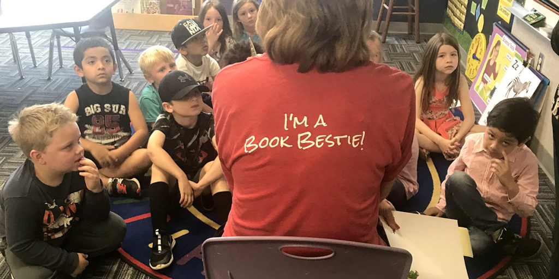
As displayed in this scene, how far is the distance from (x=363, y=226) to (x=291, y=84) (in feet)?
1.21

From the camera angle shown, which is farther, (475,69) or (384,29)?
(384,29)

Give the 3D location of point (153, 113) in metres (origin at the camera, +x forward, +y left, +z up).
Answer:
(2.37, 0.66, 0.14)

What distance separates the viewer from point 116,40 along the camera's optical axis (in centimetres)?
339

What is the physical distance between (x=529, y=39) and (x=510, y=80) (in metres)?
0.28

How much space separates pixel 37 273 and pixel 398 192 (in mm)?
1528

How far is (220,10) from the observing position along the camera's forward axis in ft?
9.48

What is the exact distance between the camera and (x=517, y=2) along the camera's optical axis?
3031 mm

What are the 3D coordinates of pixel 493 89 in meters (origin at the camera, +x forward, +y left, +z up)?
(3.12, -1.48, 0.35)

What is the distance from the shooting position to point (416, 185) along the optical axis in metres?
2.21

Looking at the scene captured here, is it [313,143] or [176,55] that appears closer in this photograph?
[313,143]

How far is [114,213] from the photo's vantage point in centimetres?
192

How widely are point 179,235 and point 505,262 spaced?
1409mm

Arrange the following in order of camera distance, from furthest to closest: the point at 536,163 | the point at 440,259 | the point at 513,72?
the point at 513,72 → the point at 536,163 → the point at 440,259

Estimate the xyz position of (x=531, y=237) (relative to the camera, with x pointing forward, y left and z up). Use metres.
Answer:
(2.06, -1.16, -0.45)

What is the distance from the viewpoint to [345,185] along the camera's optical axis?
38.0 inches

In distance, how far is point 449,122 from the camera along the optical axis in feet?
8.76

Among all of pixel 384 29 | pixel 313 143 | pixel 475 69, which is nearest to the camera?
pixel 313 143

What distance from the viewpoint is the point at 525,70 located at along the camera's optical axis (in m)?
2.82

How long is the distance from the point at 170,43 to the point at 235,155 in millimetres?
3554

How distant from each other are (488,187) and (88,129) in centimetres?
189

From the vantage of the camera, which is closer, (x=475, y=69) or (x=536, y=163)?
(x=536, y=163)

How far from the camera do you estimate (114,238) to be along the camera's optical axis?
1849 mm
